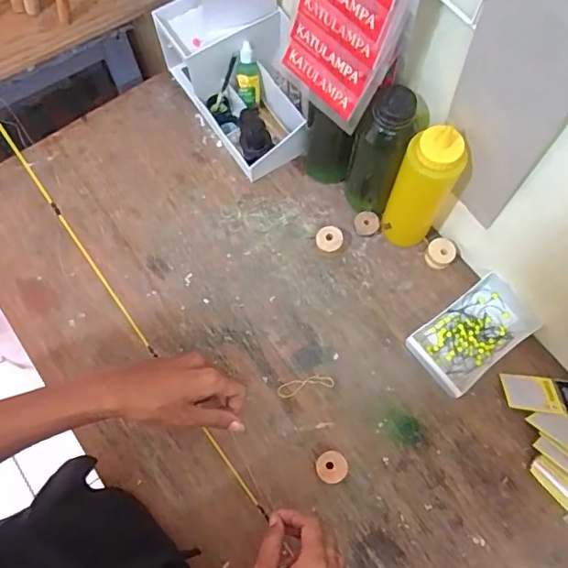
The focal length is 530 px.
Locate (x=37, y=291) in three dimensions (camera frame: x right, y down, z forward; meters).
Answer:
(-0.304, 0.010, 0.657)

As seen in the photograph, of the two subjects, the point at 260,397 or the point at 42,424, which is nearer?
the point at 42,424

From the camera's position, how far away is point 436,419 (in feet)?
1.965

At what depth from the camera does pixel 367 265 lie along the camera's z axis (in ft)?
2.196

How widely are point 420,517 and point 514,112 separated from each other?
16.32 inches

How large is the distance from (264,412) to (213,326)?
120 mm

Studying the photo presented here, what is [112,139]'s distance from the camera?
73.8cm

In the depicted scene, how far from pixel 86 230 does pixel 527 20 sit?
0.535 metres

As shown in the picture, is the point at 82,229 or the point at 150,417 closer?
the point at 150,417

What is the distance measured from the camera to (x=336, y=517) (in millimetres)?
564

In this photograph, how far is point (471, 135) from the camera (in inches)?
20.70

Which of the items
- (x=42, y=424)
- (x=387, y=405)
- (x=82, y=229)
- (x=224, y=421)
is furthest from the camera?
(x=82, y=229)

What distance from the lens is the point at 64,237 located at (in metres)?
0.679

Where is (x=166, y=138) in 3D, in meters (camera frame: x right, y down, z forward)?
(-0.160, -0.198, 0.727)

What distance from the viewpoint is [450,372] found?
62.3cm

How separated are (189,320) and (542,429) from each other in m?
0.412

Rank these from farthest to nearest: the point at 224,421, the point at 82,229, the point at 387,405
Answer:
the point at 82,229, the point at 387,405, the point at 224,421

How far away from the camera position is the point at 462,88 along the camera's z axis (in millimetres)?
491

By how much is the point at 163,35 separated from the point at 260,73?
139 mm

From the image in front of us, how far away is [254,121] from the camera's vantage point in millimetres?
656

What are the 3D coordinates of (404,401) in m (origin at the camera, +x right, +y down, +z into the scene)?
(0.137, 0.134, 0.606)

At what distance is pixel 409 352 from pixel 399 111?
0.876ft

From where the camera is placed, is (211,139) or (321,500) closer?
(321,500)
